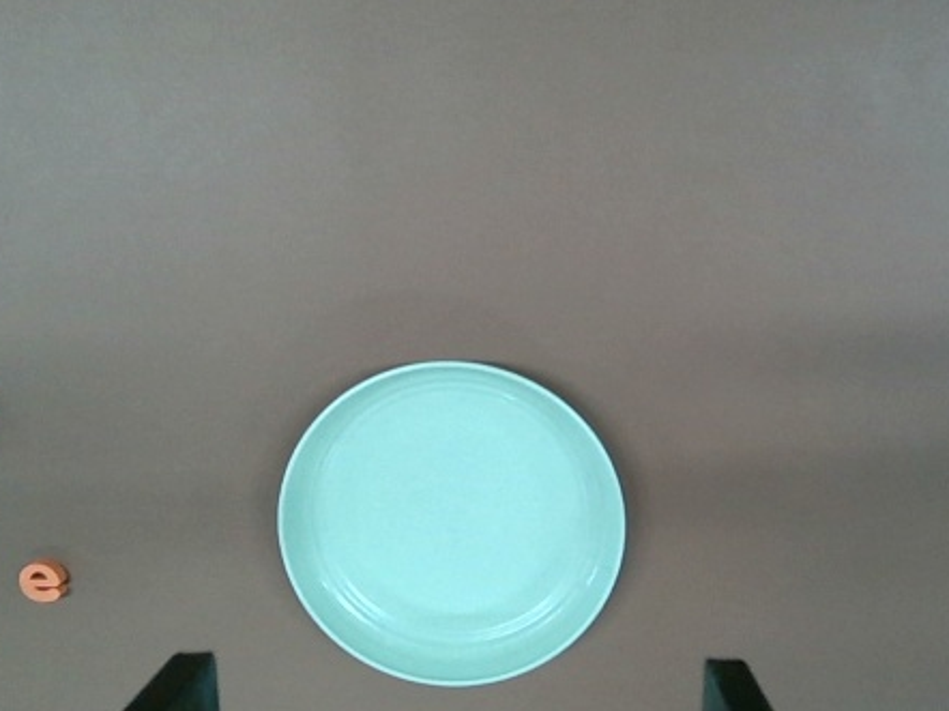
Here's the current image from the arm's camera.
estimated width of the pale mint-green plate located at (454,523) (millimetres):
198
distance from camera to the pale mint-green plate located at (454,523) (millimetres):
494
